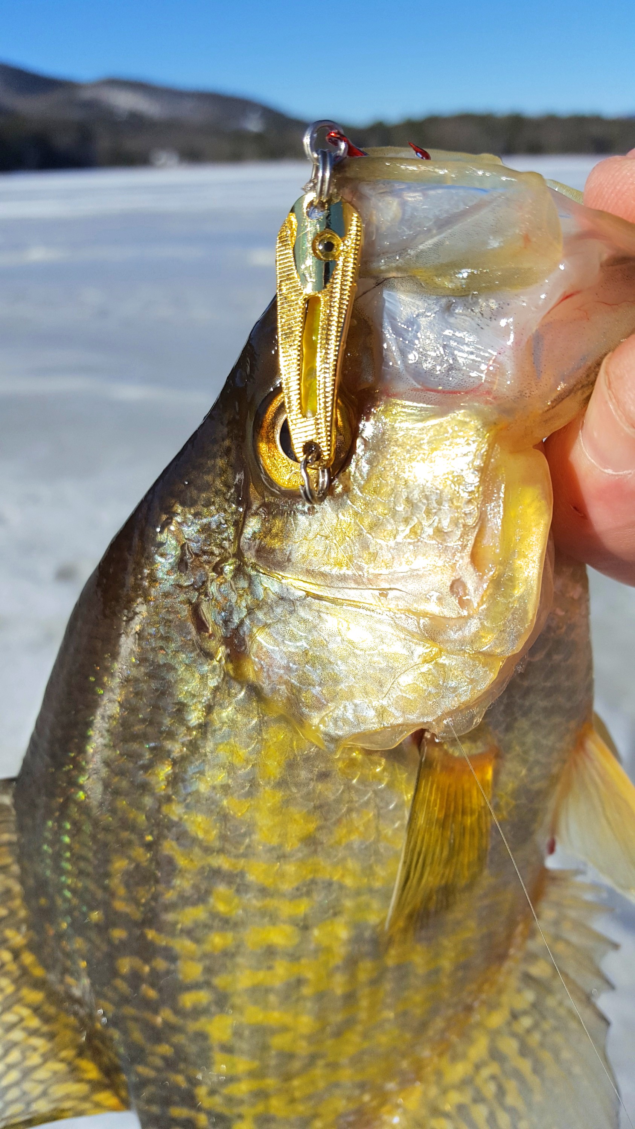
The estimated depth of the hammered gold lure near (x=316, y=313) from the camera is 121 mm.
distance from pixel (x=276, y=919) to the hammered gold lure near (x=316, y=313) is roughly 88 mm
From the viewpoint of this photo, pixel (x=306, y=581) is 132 mm away.
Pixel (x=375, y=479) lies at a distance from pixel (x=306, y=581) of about 16 mm.
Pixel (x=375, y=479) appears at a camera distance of 128 mm.
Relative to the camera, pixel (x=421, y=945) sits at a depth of 159 mm.
